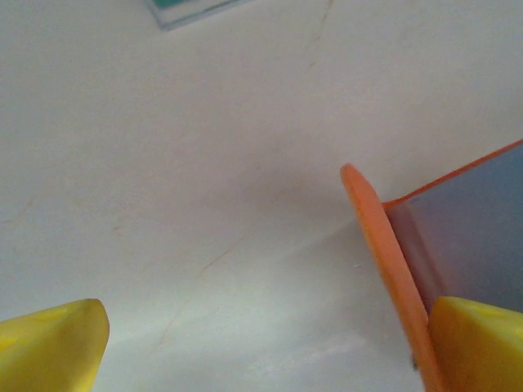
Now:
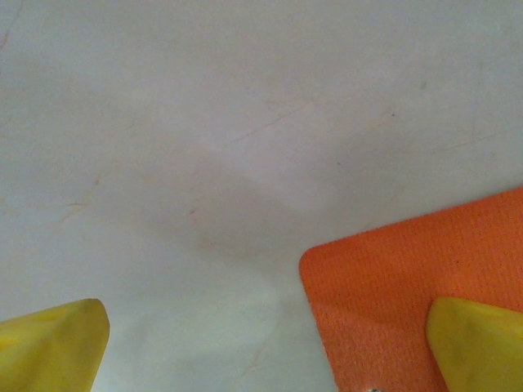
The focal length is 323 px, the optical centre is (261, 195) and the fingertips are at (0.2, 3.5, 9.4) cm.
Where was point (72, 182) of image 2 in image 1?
[5, 203]
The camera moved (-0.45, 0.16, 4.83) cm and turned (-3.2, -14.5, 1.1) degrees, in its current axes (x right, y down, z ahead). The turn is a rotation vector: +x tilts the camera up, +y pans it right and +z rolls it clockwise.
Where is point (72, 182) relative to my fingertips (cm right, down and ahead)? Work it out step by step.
Same point in image 1: (5, 203)
Lens distortion: small
Corrected for the turn = (5, 203) rotated by (3.2, 14.5, -1.1) degrees = (118, 189)
Shift in x = 118 - 72 = 46 px
Pixels from centre = 118 - 261 = -143 px
Depth = (focal length × move right - pixels from centre × move ahead) / shift = (323 × (-0.45) - (-143) × 4.83) / 46 = (-145.35 - (-690.69)) / 46 = 545.34 / 46 = 11.9 cm
Right of the camera = (x - centre x) × depth / focal length = (72 - 261) × 11.9 / 323 = -7.0 cm
Down from the camera = (y - centre y) × depth / focal length = (182 - 195) × 11.9 / 323 = -0.5 cm
Offset = (right, down, depth) - fingertips = (-7.0, -0.5, 11.9) - (0.2, 3.5, 9.4) = (-7.2, -4.0, 2.5) cm
Between the fingers? no
